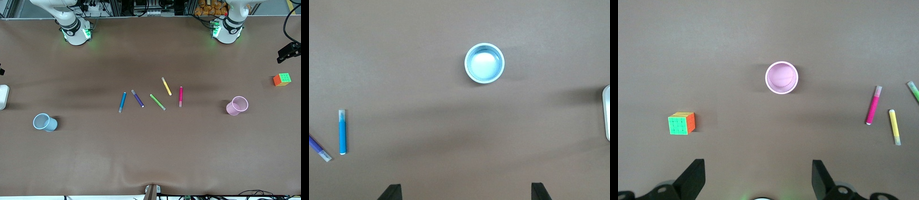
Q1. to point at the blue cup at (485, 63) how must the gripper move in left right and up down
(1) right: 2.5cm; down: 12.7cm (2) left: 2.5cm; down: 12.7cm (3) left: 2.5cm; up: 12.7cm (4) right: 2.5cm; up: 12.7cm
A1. 4

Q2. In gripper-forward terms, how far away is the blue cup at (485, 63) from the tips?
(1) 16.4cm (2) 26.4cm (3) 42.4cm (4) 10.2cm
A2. 3

